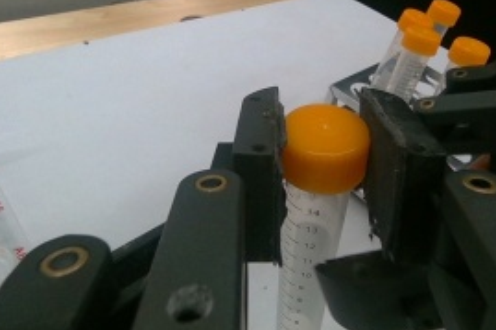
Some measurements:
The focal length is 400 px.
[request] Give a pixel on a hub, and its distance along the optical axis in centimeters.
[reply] hub not visible
[request] Point to an orange cap.
[reply] (327, 146)
